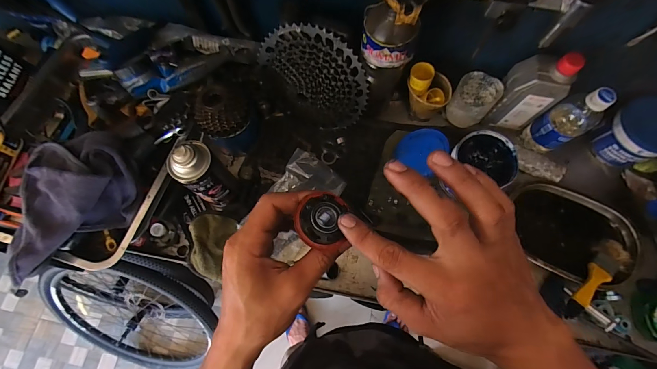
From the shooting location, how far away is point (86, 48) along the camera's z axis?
1.939 ft

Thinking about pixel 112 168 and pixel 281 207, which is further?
pixel 112 168

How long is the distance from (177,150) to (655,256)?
790 millimetres

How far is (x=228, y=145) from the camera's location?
0.600 meters

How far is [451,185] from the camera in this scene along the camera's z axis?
19.8cm

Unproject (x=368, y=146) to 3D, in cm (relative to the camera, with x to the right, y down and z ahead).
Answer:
(7.9, -7.7, 61.5)

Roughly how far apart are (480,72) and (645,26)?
0.203 m

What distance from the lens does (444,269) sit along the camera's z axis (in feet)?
0.680

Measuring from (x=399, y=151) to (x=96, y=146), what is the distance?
0.505 meters

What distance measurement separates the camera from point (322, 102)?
52.9cm

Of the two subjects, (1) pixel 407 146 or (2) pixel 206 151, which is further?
(1) pixel 407 146

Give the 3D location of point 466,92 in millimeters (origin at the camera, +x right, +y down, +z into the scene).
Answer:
(265, -176, 591)

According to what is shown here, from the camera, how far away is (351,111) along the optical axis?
554mm

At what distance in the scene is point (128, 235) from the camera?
47.4 centimetres

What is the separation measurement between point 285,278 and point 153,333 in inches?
53.48

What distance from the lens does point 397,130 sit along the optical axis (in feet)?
2.002

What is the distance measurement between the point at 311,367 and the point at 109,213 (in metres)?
0.385

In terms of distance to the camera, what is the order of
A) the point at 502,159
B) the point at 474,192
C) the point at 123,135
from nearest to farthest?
1. the point at 474,192
2. the point at 123,135
3. the point at 502,159

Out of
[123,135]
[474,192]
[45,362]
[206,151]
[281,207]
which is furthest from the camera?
[45,362]

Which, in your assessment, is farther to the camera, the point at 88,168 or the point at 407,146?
the point at 407,146

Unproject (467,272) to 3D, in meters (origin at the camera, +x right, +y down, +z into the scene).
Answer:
(0.091, 0.057, 0.202)

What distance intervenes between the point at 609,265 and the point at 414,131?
38.9 cm

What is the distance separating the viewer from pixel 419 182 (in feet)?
0.653
